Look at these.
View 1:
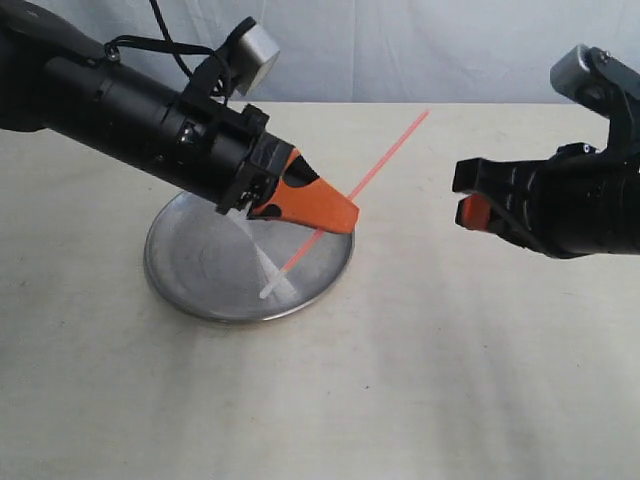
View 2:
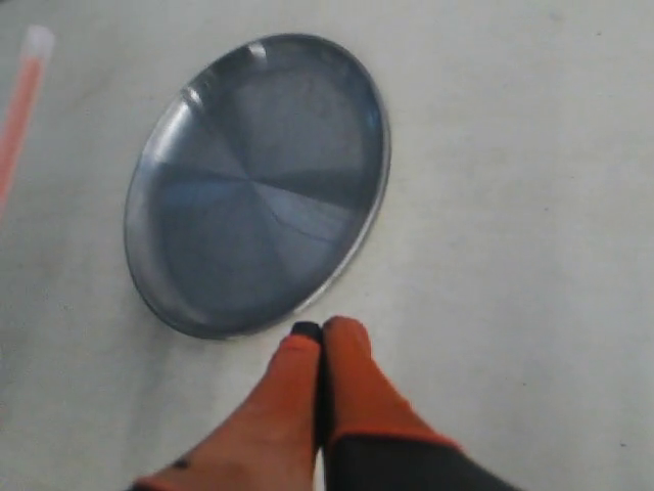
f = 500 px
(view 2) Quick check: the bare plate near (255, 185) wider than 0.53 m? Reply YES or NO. NO
